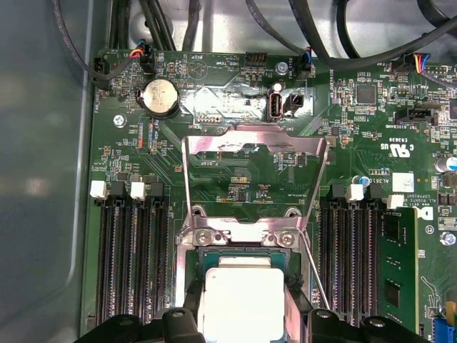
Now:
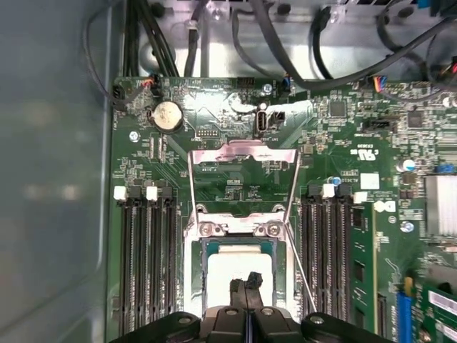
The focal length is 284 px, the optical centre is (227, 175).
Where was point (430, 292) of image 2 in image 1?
out of view
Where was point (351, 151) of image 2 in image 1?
[382, 146]
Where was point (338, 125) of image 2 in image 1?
[366, 114]
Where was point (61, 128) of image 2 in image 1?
[13, 101]
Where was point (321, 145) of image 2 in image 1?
[346, 137]
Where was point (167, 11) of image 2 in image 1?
out of view
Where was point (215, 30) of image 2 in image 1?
[220, 0]
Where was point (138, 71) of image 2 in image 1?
[128, 45]
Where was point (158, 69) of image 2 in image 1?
[152, 43]
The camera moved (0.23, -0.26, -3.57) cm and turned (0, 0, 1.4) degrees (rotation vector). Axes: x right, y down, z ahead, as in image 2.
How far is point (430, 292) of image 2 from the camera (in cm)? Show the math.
In image 1: out of view, so can't triangulate
Depth by eye ~ 17.1 cm
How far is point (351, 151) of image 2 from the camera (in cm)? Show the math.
In image 1: (382, 146)
Lens distortion: small
With the camera's turn undone = (382, 146) rotated by (0, 0, -1.4) degrees = (381, 142)
Parallax in x = 381 - 351 = 30 px
Pixels from centre = 381 - 227 = 154 px
Depth = (focal length * move right - pixels from centre * move ahead) / parallax = (284 * 0.23 - 154 * (-3.57)) / 30 = (65.32 - (-549.78)) / 30 = 615.1 / 30 = 20.5 cm
